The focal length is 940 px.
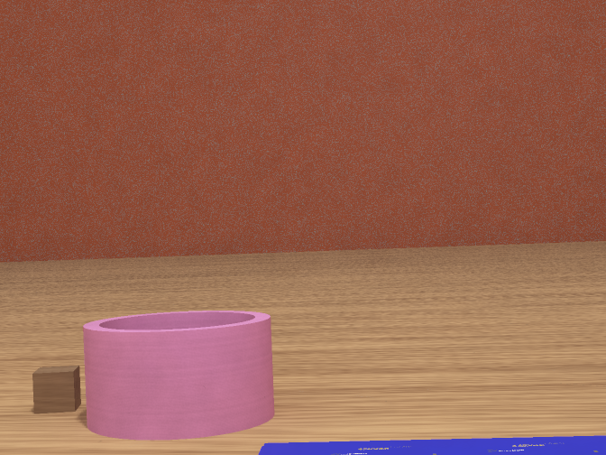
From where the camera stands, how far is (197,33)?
8.869ft

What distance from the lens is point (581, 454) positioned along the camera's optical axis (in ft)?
1.031

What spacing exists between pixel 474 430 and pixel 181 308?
0.676 meters

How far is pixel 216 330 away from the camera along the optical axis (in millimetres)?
422

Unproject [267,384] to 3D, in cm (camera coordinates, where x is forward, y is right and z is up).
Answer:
(44.8, -1.7, -7.4)

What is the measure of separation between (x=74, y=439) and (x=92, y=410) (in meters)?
0.017

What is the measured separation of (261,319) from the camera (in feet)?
1.483

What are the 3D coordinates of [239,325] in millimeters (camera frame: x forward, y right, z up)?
(429, -29, -45)

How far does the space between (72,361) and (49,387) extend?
0.187m

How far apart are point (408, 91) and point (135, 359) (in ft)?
7.537

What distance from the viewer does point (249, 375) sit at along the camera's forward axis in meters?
0.433

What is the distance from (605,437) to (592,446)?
0.048 ft

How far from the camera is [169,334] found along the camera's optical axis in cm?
41.6

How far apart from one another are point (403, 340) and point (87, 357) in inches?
12.84

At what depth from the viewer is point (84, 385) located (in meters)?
0.566

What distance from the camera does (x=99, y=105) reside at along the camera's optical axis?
107.75 inches

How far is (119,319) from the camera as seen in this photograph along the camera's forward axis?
1.577ft

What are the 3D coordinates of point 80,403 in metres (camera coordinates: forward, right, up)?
(0.507, -0.120, -0.095)
